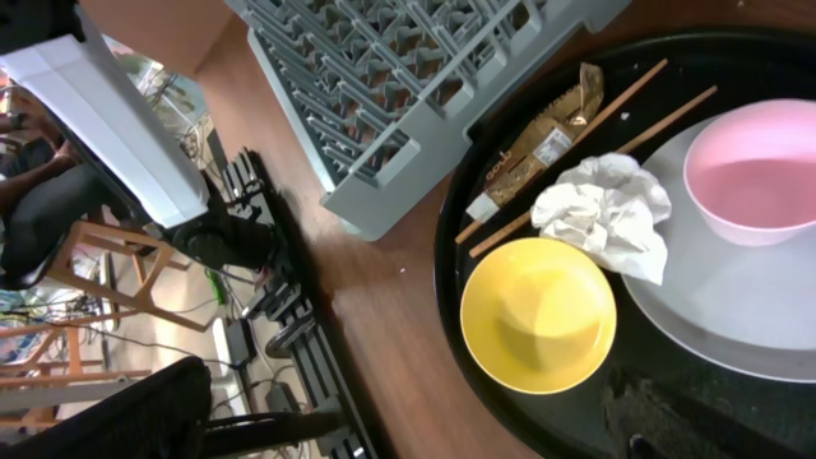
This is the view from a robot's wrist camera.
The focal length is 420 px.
What about the white tissue at x=599, y=211, within 6 inches of the jaw tips? Answer yes or no. no
What's the depth of the pink cup at x=772, y=174 in this frame? about 11.0 inches
What direction, left or right, puts the gripper in line with the pink cup at x=772, y=174? right
